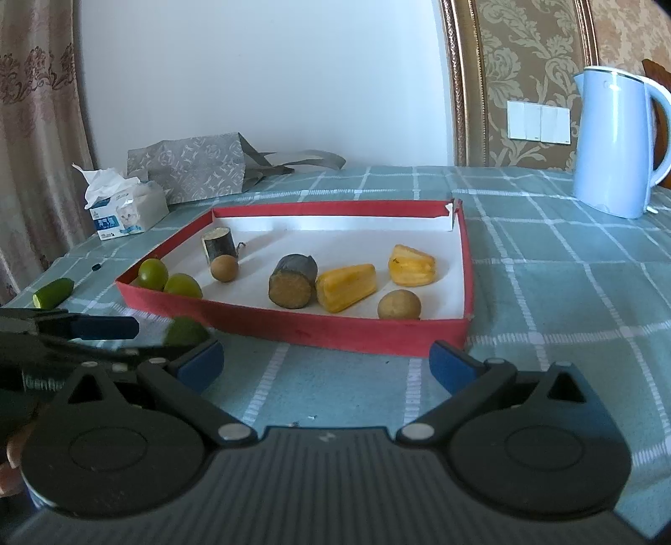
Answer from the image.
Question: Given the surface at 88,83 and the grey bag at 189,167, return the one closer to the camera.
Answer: the grey bag at 189,167

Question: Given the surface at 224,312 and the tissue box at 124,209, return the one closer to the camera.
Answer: the surface at 224,312

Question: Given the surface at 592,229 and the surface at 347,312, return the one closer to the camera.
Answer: the surface at 347,312

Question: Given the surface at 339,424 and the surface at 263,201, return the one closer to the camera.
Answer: the surface at 339,424

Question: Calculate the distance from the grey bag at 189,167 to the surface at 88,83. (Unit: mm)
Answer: I get 879 mm.

